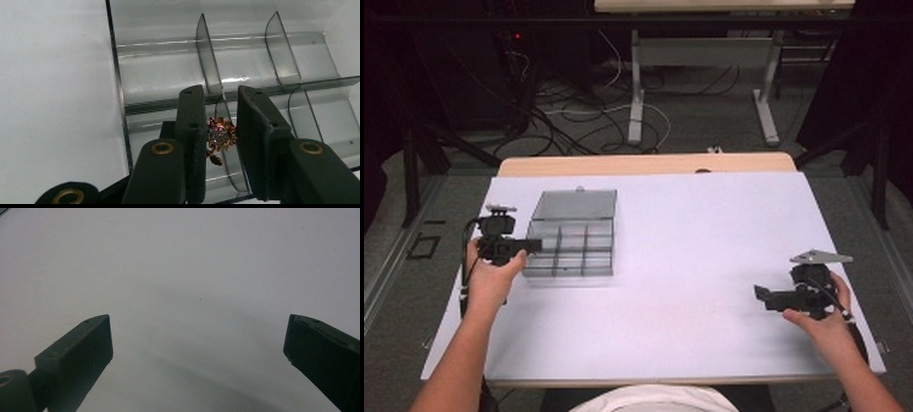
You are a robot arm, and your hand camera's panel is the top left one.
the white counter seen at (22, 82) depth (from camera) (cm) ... 17.0
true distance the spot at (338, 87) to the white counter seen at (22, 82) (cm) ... 22.8
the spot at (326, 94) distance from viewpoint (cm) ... 20.3
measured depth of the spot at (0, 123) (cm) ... 16.0
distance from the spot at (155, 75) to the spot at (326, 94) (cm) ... 13.6
